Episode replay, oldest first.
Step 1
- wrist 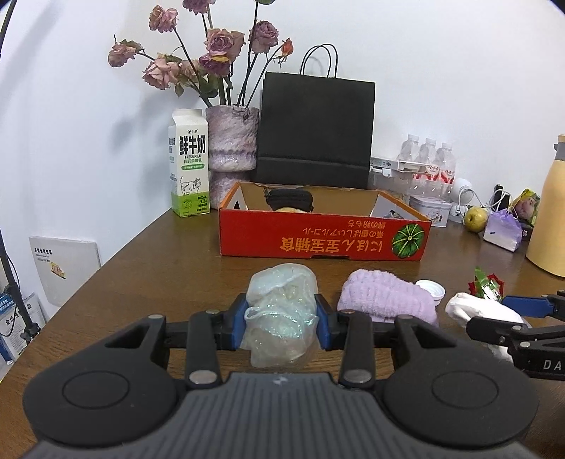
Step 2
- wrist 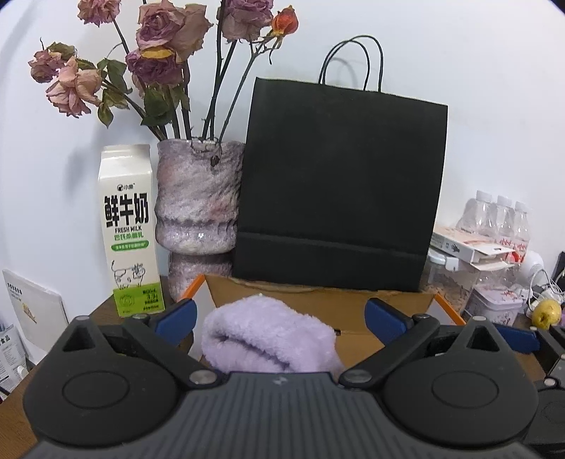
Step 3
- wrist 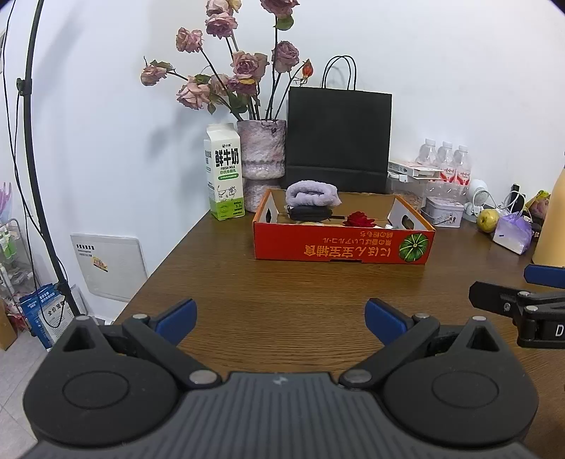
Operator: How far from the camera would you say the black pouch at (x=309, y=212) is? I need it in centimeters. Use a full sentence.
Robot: In camera coordinates, the black pouch at (x=309, y=212) has a depth of 45.4 centimeters.
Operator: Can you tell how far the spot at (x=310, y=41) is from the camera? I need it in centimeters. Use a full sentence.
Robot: From the look of it, the spot at (x=310, y=41) is 57.8 centimeters from the camera.
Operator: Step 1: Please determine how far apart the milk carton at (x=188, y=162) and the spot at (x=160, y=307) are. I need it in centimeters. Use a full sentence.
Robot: The segment joining the milk carton at (x=188, y=162) and the spot at (x=160, y=307) has a length of 34.3 centimeters.
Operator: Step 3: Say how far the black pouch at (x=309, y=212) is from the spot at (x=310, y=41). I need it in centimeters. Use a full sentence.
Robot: A straight line from the black pouch at (x=309, y=212) to the spot at (x=310, y=41) would be 50.9 centimeters long.
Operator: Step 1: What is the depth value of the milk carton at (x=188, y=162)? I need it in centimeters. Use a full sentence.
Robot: The distance between the camera and the milk carton at (x=188, y=162) comes out to 50.4 centimeters.
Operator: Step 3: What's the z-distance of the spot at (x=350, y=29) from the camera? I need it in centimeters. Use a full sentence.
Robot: The spot at (x=350, y=29) appears at a camera distance of 54.8 centimeters.
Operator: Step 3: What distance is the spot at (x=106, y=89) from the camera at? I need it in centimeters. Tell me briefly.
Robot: The spot at (x=106, y=89) is at a depth of 65.7 centimeters.
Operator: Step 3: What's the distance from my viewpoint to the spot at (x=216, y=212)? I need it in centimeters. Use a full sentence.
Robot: The distance between the camera and the spot at (x=216, y=212) comes out to 62.4 centimeters.
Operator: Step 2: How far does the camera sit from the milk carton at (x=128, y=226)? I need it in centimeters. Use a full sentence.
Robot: The z-distance from the camera to the milk carton at (x=128, y=226) is 28.8 centimeters.
